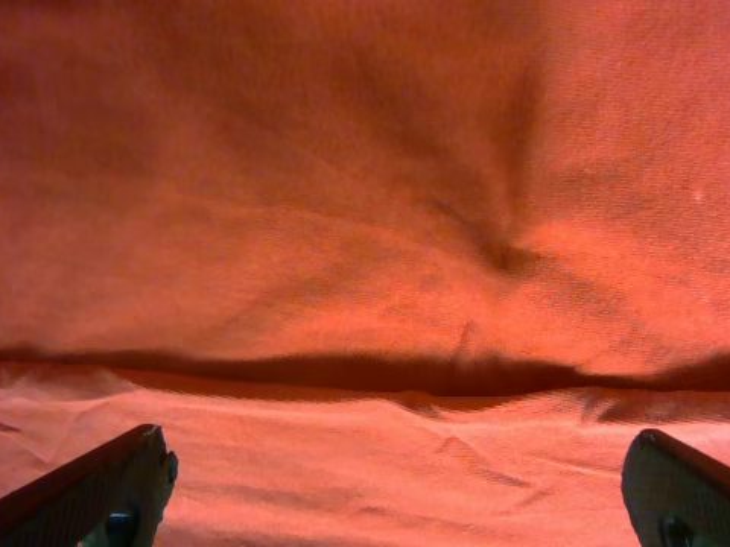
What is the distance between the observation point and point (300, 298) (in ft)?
0.51

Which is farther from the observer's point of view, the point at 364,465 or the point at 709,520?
the point at 364,465

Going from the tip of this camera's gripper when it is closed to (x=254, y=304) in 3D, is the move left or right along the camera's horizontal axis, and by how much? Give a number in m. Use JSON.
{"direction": "left", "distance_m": 0.041}

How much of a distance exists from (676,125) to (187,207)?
0.14 m

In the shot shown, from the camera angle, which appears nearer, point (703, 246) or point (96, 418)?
point (703, 246)

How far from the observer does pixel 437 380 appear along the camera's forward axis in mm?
151

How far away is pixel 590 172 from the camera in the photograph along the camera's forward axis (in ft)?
0.39

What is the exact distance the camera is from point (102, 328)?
0.18 m

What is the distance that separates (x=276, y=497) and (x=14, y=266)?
126 mm

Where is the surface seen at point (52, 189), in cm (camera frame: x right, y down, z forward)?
(-10.2, -2.8, 16.7)

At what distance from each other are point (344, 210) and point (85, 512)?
0.304ft

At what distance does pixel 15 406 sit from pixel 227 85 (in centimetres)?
15.7

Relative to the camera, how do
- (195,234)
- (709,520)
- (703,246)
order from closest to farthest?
(709,520), (703,246), (195,234)

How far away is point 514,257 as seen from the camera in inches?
5.17

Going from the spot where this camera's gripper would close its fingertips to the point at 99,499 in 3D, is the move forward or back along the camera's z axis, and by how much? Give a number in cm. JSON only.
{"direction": "back", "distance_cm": 1.9}

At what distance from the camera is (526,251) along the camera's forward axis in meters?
0.13

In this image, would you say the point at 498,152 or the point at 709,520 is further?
the point at 498,152

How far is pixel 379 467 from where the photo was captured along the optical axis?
0.17m

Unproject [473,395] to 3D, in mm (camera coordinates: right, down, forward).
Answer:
(33, 37, 149)

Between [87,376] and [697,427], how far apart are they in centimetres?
19.9

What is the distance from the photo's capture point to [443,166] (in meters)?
0.13

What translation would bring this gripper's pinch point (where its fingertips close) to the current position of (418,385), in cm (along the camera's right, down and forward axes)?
(1.1, 0.0, 5.9)

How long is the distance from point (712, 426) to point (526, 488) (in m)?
0.06

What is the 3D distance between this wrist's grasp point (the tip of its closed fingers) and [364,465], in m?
0.08

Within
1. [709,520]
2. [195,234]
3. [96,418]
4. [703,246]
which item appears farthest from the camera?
[96,418]

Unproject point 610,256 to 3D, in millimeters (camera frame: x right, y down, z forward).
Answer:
(64, -5, 124)

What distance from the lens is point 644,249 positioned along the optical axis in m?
0.12
